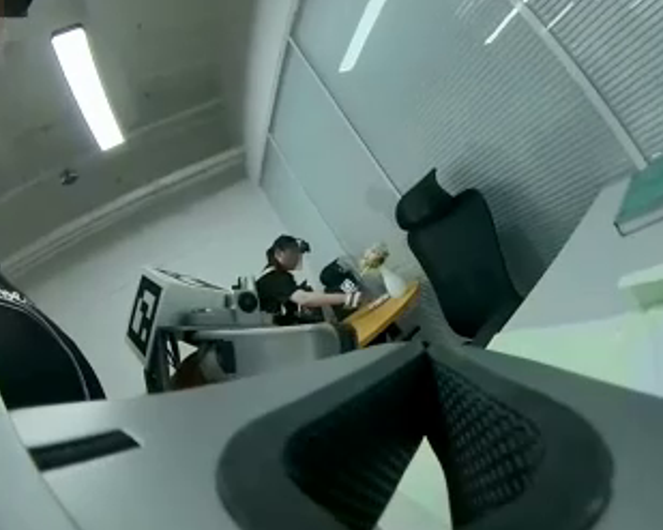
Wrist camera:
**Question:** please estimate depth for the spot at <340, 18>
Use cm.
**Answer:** 131.7

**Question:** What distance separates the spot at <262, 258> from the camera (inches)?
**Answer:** 156.7

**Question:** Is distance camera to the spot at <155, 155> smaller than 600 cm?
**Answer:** yes

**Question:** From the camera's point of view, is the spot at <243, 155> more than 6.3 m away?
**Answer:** no

